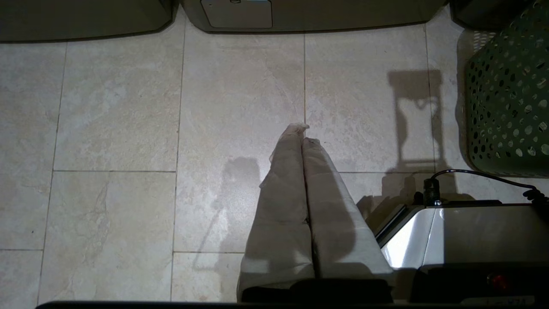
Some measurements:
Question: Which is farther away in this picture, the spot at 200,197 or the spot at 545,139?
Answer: the spot at 200,197

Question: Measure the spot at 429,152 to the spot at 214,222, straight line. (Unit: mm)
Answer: approximately 574 millimetres

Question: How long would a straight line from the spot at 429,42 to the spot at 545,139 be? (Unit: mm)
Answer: approximately 394 millimetres

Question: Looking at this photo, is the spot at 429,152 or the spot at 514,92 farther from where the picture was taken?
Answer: the spot at 429,152

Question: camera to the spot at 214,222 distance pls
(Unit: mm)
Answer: approximately 695 millimetres

